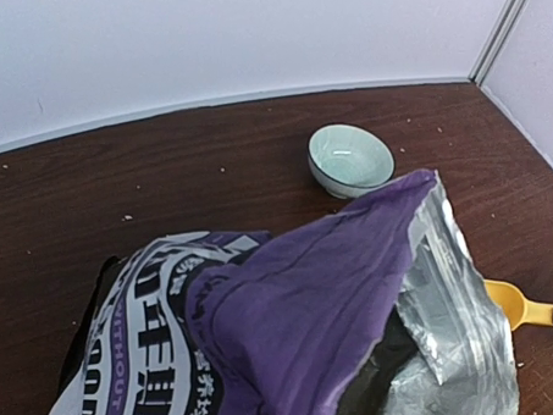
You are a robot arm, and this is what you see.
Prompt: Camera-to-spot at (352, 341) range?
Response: Approximately 8.2 centimeters.

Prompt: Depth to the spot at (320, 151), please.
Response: Approximately 52.0 centimeters.

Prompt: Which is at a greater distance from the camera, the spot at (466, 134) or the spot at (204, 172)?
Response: The spot at (466, 134).

